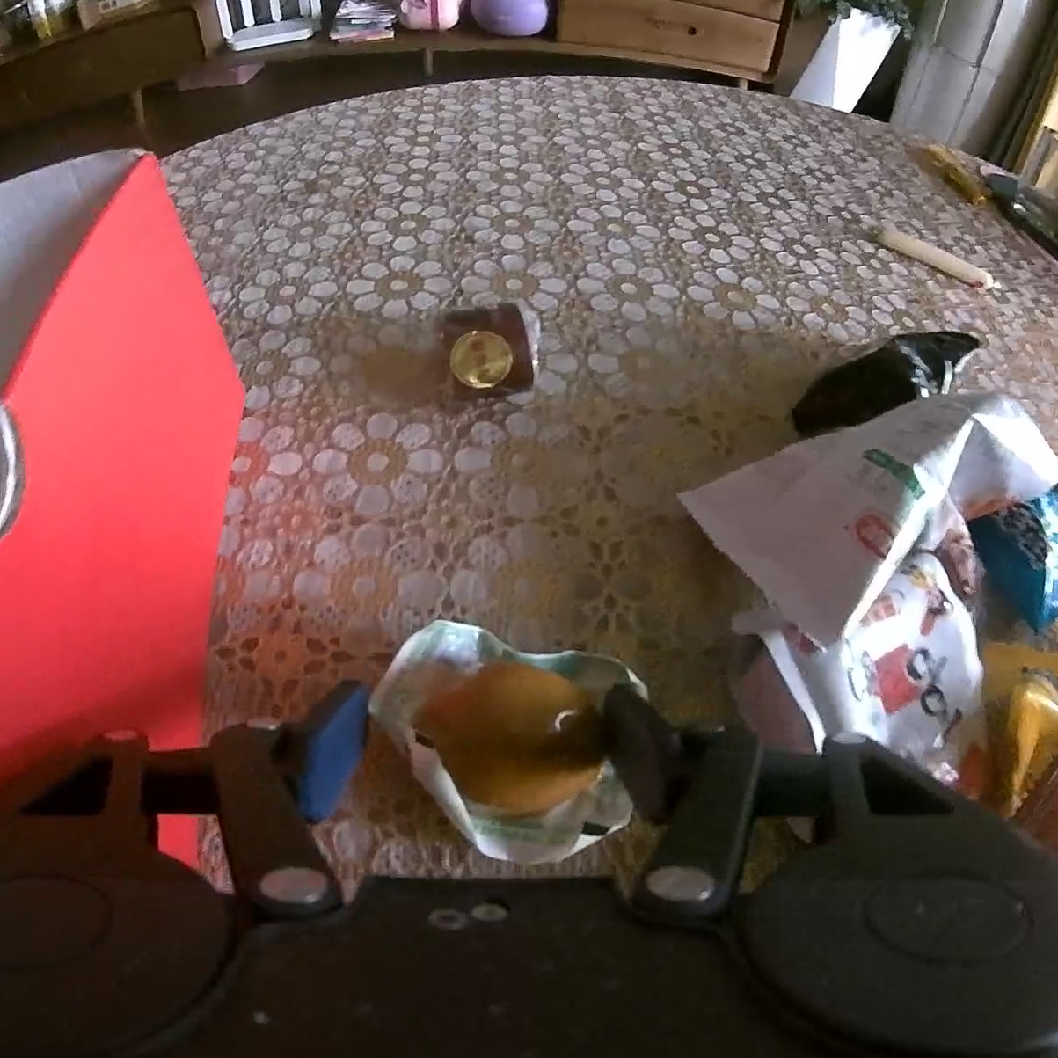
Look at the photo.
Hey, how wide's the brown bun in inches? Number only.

1.4

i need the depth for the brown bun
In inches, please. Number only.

5.3

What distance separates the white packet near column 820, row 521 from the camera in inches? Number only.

6.5

